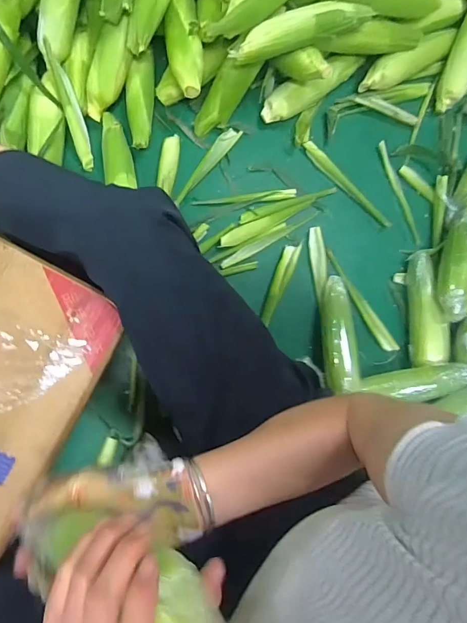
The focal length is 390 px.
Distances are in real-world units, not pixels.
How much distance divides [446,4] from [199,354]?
73.9cm

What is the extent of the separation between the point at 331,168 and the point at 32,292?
20.93 inches

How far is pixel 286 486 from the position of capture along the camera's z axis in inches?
15.05

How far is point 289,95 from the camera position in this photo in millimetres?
657

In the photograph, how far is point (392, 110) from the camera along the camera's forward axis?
27.84 inches

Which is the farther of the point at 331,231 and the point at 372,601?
the point at 331,231

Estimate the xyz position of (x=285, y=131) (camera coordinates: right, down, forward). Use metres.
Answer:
(0.090, -0.332, 0.698)

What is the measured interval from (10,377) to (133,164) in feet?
1.323

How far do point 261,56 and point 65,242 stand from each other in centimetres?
41.4

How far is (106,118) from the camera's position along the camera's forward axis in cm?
62.6

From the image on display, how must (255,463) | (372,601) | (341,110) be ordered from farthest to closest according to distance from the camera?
(341,110) → (255,463) → (372,601)

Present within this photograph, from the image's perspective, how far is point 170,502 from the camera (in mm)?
320

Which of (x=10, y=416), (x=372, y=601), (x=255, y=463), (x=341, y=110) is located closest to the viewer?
(x=372, y=601)

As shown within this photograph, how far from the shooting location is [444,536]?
203 millimetres

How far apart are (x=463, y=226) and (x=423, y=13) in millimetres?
370

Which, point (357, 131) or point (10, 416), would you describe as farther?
point (357, 131)

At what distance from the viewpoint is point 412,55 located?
681mm

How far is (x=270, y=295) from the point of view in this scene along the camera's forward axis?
687mm

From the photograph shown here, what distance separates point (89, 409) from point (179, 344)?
0.294 m

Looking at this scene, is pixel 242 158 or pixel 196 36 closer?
pixel 196 36

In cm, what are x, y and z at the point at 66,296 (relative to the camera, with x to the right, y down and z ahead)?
(-20.1, -2.0, 44.6)

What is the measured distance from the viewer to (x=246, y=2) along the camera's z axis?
0.534 meters

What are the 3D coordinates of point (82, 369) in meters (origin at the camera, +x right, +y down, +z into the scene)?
(-0.183, 0.067, 0.454)
